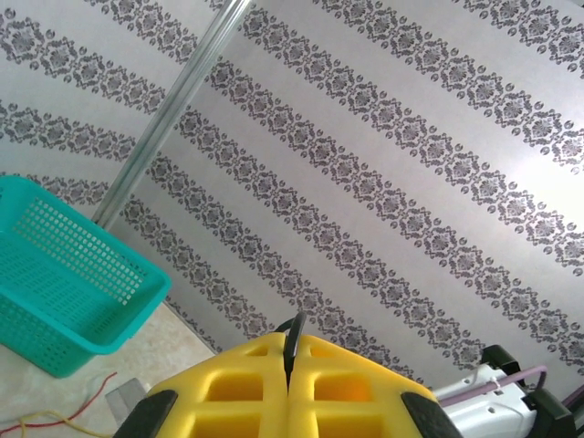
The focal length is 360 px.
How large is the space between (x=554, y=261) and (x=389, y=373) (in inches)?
28.54

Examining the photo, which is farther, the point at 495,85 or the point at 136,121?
the point at 136,121

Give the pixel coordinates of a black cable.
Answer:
(294,330)

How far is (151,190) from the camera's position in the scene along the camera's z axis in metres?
0.889

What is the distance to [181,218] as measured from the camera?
86.8 centimetres

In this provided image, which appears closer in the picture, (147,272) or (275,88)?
(147,272)

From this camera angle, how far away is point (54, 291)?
2.041 feet

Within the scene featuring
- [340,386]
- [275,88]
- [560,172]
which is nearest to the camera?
[340,386]

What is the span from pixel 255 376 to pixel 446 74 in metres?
0.744

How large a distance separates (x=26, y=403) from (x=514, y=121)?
2.853 ft

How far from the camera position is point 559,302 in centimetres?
63.3

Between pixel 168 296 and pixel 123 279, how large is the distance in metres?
0.214

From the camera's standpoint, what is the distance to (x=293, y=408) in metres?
0.061

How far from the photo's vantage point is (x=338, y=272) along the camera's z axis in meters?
0.756

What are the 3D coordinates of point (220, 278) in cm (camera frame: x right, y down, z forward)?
(-15.3, 13.3, 84.2)

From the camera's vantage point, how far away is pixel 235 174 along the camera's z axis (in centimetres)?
81.9

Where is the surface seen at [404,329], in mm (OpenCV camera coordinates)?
(239, 217, 720)

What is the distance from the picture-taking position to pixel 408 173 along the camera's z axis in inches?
27.70
